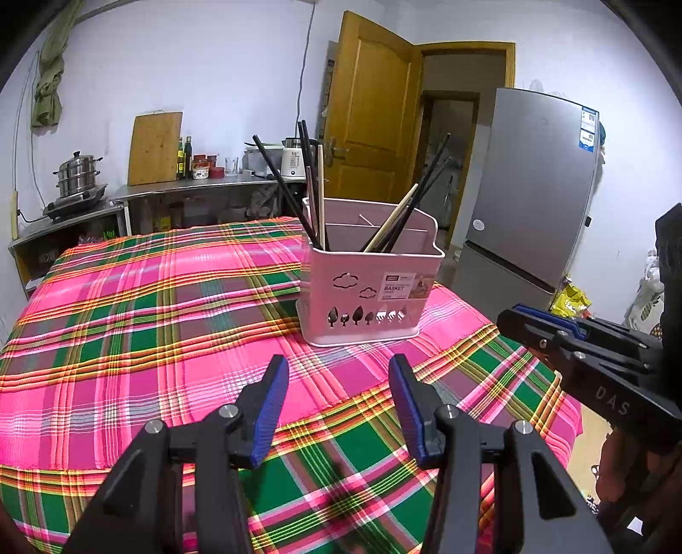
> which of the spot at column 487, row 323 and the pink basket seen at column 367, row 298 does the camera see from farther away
The spot at column 487, row 323
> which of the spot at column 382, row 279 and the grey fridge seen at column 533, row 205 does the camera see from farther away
The grey fridge seen at column 533, row 205
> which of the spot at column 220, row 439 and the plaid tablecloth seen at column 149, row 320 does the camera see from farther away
The plaid tablecloth seen at column 149, row 320
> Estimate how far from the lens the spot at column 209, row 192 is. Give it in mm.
1369mm
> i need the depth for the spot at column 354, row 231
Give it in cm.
27.1cm
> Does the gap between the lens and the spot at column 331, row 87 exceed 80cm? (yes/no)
Yes
